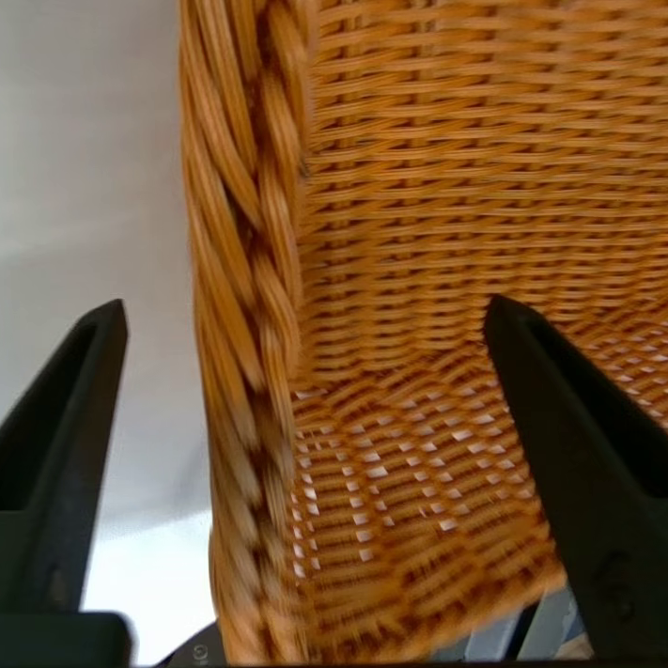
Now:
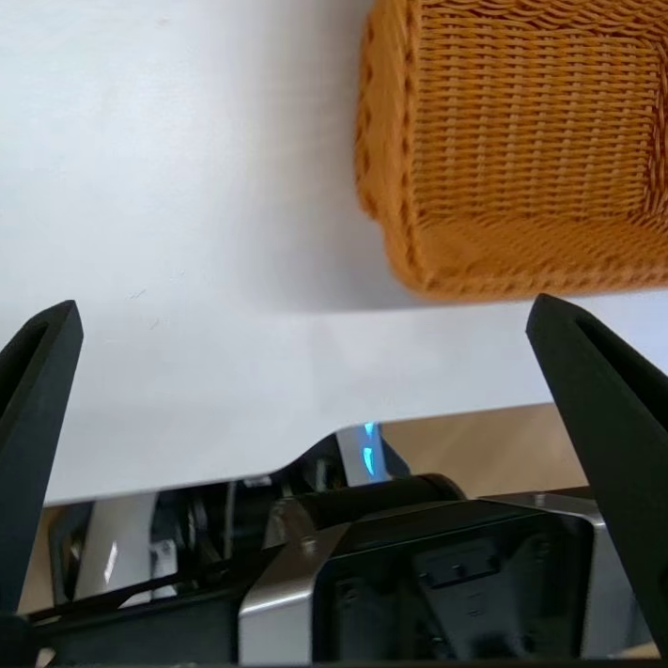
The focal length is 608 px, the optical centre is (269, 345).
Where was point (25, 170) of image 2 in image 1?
out of view
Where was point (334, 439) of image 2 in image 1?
[216, 622]
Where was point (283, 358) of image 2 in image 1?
[123, 576]
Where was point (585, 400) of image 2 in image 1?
on the gripper
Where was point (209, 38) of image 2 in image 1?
out of view
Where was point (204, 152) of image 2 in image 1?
out of view
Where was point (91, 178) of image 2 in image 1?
out of view
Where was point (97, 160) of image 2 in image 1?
out of view
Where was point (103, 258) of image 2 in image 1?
out of view
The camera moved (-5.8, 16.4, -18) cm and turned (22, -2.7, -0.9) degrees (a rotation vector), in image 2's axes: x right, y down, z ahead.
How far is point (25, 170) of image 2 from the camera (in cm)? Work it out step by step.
In image 1: out of view, so can't triangulate
Depth by eye ≈ 29.7 cm
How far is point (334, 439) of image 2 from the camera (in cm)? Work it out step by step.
In image 1: (216, 622)
Lens distortion: small
With the camera's turn undone = (216, 622) rotated by (-22, 2.7, 0.9) degrees = (225, 982)
Shift in y = 982 - 439 = 543 px
Pixels from centre = 982 - 345 = 637 px
Depth = (focal length * move down - pixels from centre * move ahead) / shift = (608 * 16.4 - 637 * (-18)) / 543 = (9971.2 - (-11466)) / 543 = 21437.2 / 543 = 39.5 cm
